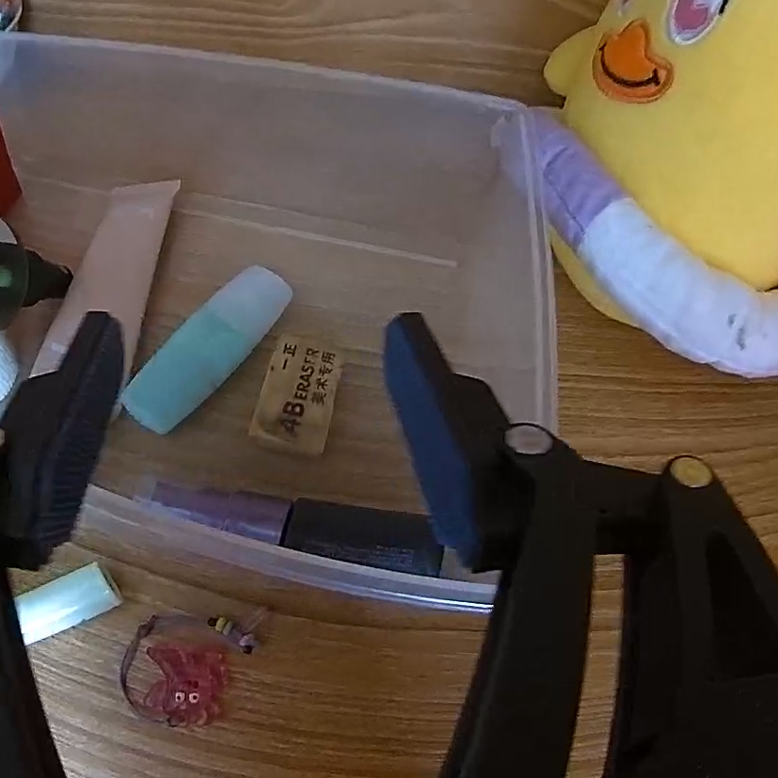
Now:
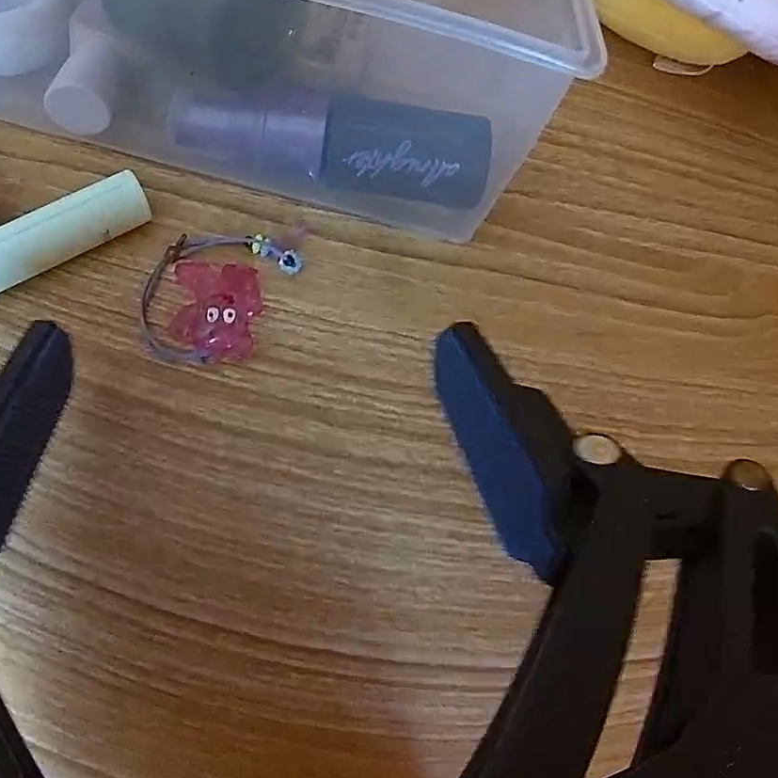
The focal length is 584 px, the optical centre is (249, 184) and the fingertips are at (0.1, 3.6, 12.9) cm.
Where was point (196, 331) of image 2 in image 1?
[167, 706]
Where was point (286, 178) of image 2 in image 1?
[247, 551]
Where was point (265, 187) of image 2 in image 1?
[228, 559]
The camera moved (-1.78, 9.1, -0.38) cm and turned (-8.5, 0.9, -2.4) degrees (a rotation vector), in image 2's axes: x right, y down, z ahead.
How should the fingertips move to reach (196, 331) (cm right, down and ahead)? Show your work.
Match in image 1: (167, 706)
Lens distortion: too large to triangulate
Depth by eye ~ 13.7 cm
Right of the camera = (x - centre x) * depth / focal length = (196 - 249) * 13.7 / 584 = -1.2 cm
Down from the camera = (y - centre y) * depth / focal length = (331 - 184) * 13.7 / 584 = 3.4 cm
From the fingertips = (right, down, depth) - fingertips = (-1.2, 3.4, 13.7) - (0.1, 3.6, 12.9) = (-1.3, -0.2, 0.8) cm
Between the fingers? maybe
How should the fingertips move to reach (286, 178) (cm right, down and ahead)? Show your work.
Match in image 1: (247, 551)
Lens distortion: too large to triangulate
Depth by eye ~ 15.9 cm
Right of the camera = (x - centre x) * depth / focal length = (286 - 249) * 15.9 / 584 = 1.0 cm
Down from the camera = (y - centre y) * depth / focal length = (178 - 184) * 15.9 / 584 = -0.2 cm
From the fingertips = (right, down, depth) - fingertips = (1.0, -0.2, 15.9) - (0.1, 3.6, 12.9) = (0.9, -3.8, 3.0) cm
Between the fingers? no
